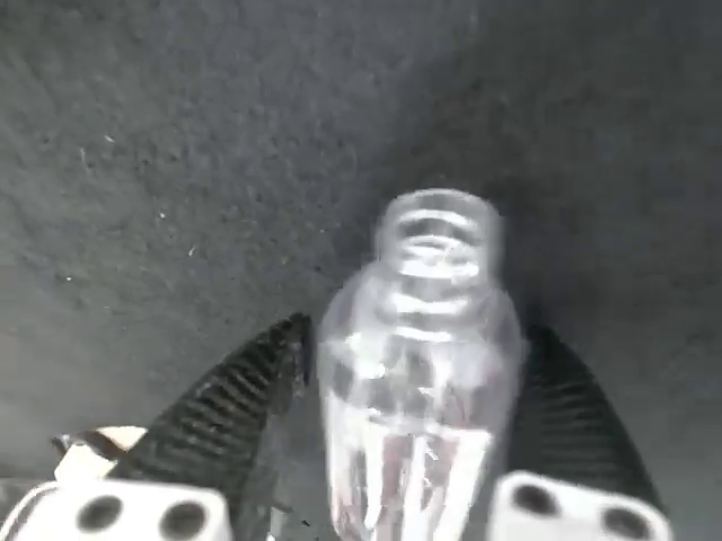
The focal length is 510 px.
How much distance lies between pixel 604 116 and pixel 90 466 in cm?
25.2

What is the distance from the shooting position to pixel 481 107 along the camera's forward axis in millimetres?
93

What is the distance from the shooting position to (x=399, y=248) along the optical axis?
0.110m

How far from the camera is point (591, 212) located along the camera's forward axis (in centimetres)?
10.2

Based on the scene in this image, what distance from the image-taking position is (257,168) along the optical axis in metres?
0.113

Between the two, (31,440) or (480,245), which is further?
(31,440)

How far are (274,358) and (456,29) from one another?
0.074 metres

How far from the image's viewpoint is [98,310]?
0.165 meters

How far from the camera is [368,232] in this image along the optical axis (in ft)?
0.381

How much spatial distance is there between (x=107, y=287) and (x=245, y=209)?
0.063 metres

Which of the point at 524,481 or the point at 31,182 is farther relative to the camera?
the point at 31,182

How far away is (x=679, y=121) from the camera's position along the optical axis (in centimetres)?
8.6

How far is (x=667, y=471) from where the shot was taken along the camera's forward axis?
0.497 feet

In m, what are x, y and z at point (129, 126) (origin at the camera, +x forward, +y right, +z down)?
(0.113, -0.050, -0.030)

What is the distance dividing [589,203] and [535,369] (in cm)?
3.5

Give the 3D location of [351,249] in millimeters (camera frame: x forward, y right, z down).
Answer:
(122, -1, -3)

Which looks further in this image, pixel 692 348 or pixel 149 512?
pixel 692 348
